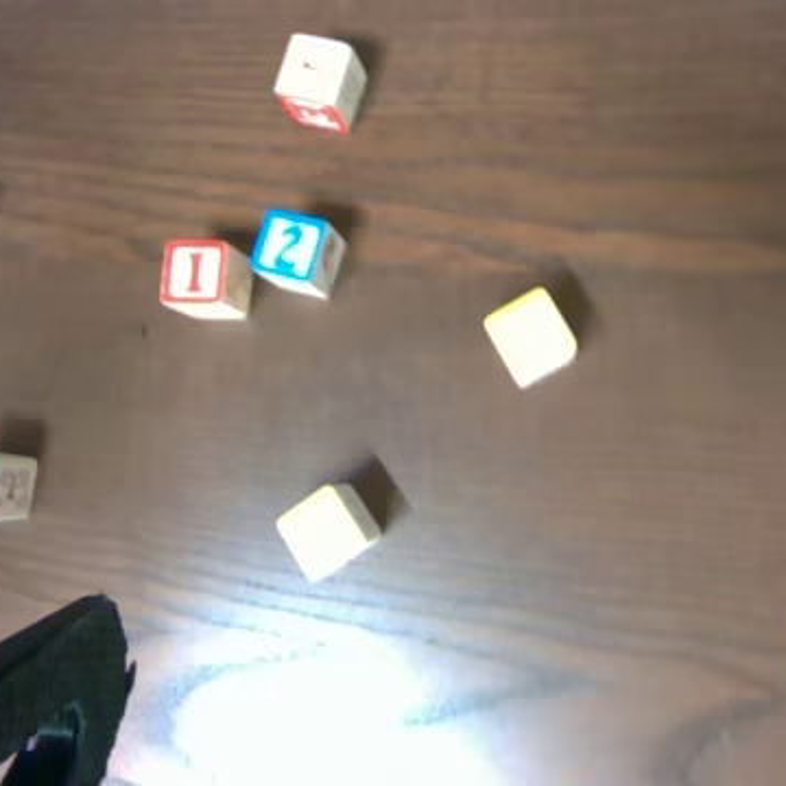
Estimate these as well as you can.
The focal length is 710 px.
Question: Is the gripper's left side, from the camera's view, the side facing the red-and-white block near (x=206, y=274)? Answer in JSON.
Answer: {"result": "yes"}

Question: In the camera image, with column numbers increasing rightward, does the red-and-white block near (x=206, y=274) have a larger or smaller column number than the gripper? Answer in JSON.
Answer: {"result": "smaller"}

